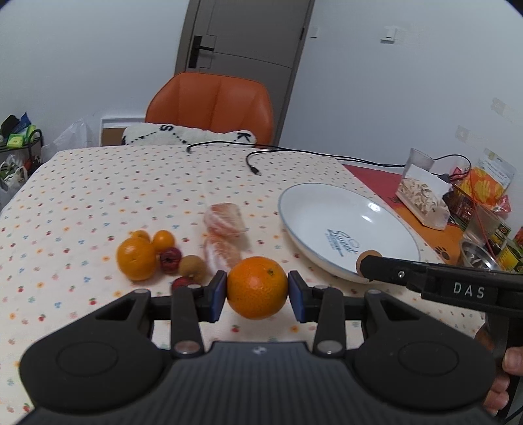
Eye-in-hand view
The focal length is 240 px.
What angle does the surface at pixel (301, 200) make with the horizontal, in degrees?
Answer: 40
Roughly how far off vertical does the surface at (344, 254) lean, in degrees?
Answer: 89
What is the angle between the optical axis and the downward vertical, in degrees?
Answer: 58
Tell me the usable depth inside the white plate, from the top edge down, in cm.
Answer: 3.3
